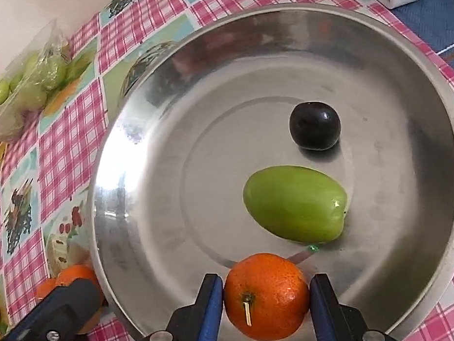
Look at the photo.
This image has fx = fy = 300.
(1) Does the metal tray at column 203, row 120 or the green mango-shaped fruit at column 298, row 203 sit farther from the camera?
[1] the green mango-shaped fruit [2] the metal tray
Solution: [2]
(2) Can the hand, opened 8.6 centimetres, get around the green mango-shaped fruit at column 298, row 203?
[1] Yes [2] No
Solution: [1]
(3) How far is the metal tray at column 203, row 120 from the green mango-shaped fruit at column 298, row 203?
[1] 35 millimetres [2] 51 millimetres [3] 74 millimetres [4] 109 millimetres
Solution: [4]
